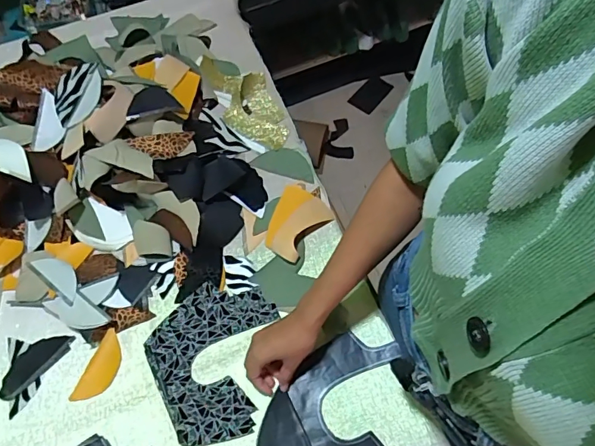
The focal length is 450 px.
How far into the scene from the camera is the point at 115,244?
70.6 centimetres

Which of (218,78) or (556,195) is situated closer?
(556,195)

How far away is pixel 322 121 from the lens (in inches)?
65.21

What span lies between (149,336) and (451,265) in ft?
1.643

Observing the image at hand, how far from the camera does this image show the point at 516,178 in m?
0.232

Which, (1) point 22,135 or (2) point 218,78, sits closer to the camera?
(1) point 22,135

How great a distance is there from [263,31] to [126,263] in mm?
738

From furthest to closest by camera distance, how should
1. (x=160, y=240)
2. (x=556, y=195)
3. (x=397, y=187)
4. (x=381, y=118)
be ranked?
1. (x=381, y=118)
2. (x=160, y=240)
3. (x=397, y=187)
4. (x=556, y=195)

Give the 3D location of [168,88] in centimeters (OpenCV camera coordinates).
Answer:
(-22.5, -23.4, 78.4)

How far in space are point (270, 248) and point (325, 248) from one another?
0.282 ft

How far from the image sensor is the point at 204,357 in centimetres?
64.1

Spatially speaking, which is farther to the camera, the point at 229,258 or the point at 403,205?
the point at 229,258

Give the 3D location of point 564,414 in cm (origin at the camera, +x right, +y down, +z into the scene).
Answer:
(14.1, 10.1, 23.8)

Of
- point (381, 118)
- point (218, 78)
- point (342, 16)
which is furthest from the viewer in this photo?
point (381, 118)

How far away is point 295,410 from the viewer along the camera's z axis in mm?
607

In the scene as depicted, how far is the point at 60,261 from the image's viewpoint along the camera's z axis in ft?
2.299

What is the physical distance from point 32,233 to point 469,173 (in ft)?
2.232

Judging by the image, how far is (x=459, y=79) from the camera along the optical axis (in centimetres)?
30.2

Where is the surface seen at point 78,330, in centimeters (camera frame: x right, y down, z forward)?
(-31.4, 15.4, 64.7)

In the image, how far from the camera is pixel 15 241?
73.2 cm

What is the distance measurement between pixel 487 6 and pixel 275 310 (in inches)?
19.95

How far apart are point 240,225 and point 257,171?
104 millimetres

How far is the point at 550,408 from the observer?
0.245 meters
